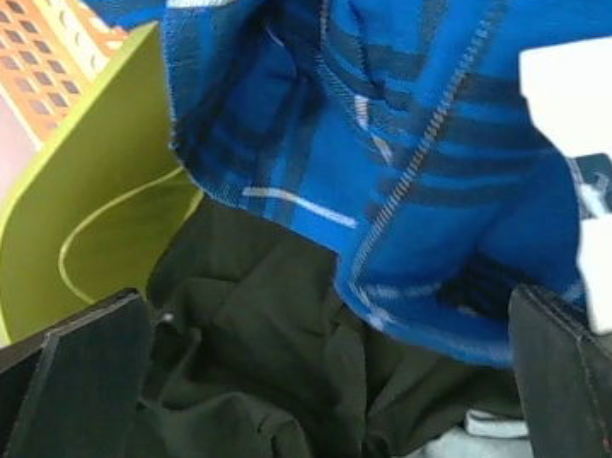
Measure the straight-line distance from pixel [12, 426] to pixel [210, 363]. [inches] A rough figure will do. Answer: ~11 in.
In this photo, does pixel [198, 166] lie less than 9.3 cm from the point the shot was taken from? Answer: No.
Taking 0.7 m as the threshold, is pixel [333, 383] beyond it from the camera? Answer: No.
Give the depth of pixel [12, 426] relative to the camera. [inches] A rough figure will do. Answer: ~4 in.
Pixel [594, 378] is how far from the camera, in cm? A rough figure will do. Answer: ~10 cm.
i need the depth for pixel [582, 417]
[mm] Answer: ~101 mm.
